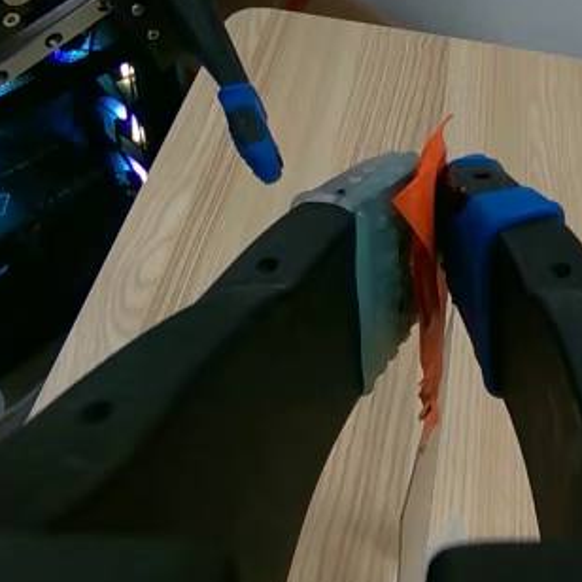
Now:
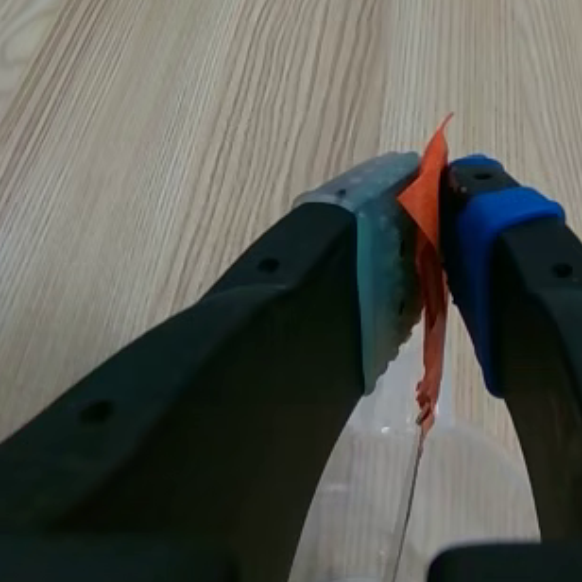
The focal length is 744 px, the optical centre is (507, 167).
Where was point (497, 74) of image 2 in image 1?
hidden
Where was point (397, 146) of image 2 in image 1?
hidden
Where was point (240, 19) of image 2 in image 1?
hidden
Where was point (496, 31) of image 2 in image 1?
hidden
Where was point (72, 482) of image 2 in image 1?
on the gripper
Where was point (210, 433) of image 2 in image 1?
on the gripper
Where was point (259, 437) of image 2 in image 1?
on the gripper
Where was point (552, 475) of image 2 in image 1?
on the gripper
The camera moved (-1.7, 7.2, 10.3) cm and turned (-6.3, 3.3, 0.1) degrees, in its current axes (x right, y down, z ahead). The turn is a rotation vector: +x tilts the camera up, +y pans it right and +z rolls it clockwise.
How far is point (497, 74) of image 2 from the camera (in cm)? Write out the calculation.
In image 1: hidden, so can't triangulate
Estimated depth ≈ 42.0 cm
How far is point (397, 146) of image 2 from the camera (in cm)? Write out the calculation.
In image 1: hidden, so can't triangulate
Estimated depth ≈ 36.9 cm
